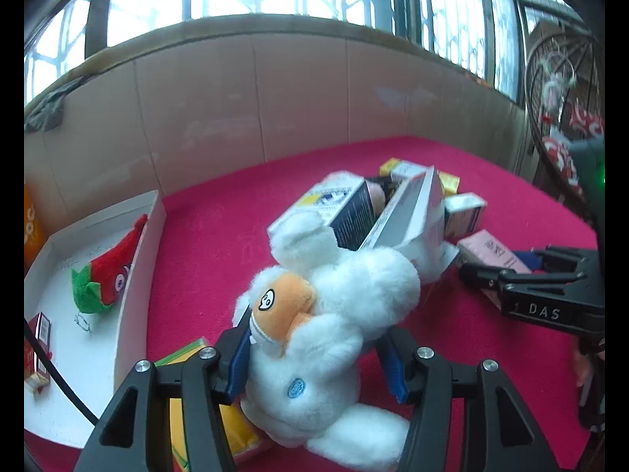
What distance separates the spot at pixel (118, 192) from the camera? 28cm
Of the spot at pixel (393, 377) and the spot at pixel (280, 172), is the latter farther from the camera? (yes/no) yes
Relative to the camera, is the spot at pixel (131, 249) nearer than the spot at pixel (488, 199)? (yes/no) yes
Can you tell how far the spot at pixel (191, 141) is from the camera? 32cm
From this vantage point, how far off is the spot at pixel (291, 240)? 9cm
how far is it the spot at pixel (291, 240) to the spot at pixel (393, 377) 6cm
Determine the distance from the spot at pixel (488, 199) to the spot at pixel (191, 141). 48cm
